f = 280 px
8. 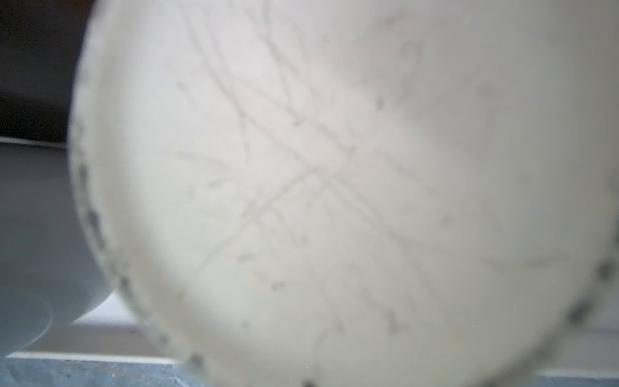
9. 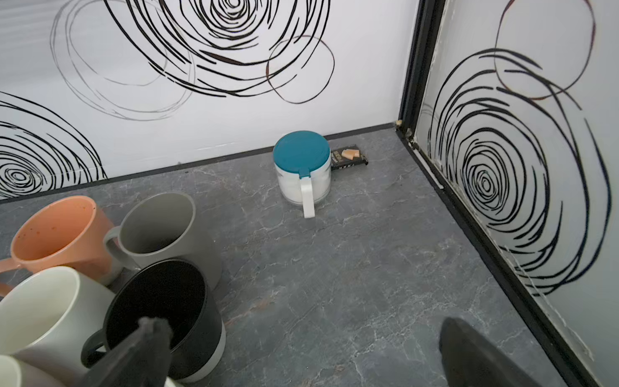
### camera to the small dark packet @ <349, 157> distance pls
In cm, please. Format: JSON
{"estimate_cm": 49.0}

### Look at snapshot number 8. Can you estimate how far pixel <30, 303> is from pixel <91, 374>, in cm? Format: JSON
{"estimate_cm": 7.1}

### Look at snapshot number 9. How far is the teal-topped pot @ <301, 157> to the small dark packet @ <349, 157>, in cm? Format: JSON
{"estimate_cm": 12.2}

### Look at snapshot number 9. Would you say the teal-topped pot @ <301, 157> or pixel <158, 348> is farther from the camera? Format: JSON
{"estimate": "teal-topped pot @ <301, 157>"}

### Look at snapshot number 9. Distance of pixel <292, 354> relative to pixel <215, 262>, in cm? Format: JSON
{"estimate_cm": 13.8}

